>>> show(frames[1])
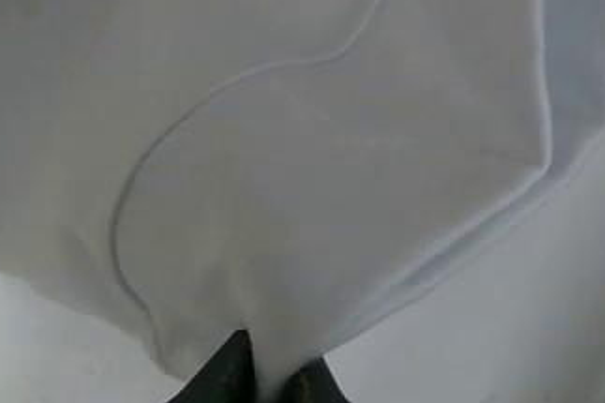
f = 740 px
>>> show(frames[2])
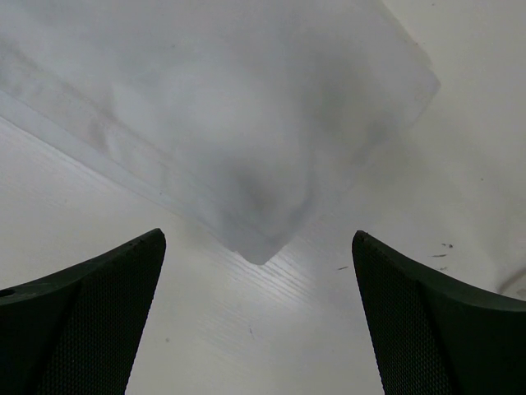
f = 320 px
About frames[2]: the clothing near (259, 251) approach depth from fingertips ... 4.4cm
